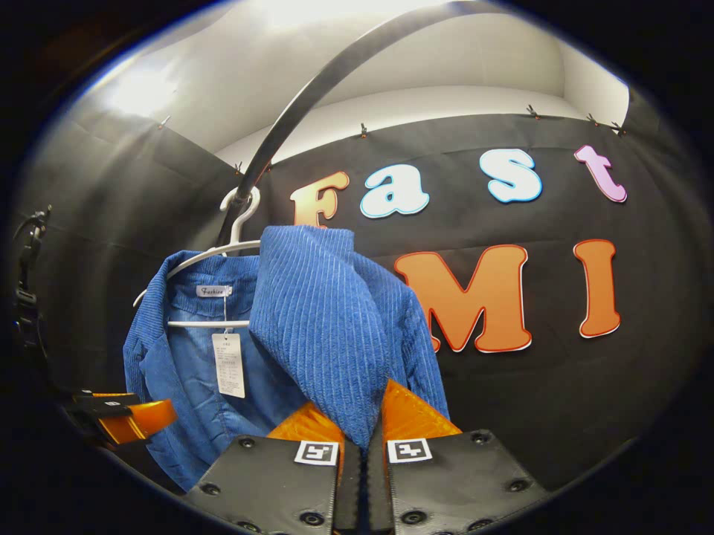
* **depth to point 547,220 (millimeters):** 501
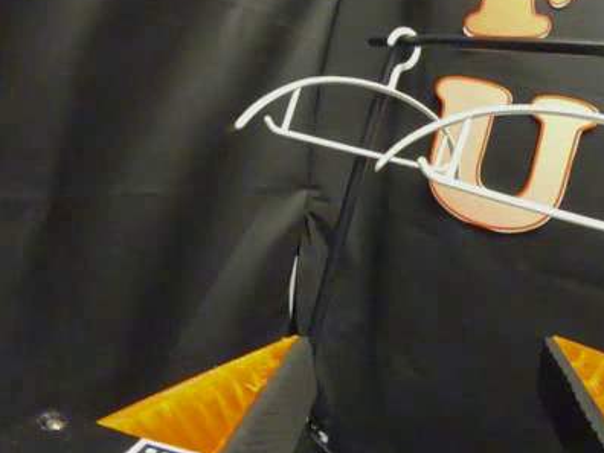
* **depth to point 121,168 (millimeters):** 735
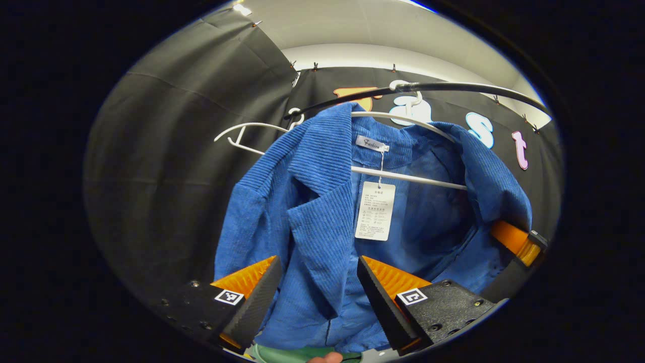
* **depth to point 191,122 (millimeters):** 410
